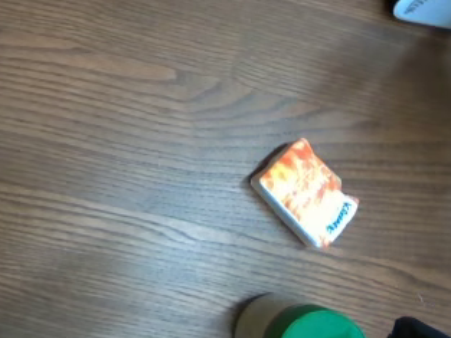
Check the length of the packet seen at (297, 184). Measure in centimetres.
7.8
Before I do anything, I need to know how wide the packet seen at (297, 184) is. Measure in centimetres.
5.4
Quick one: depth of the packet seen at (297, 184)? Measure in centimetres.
36.4
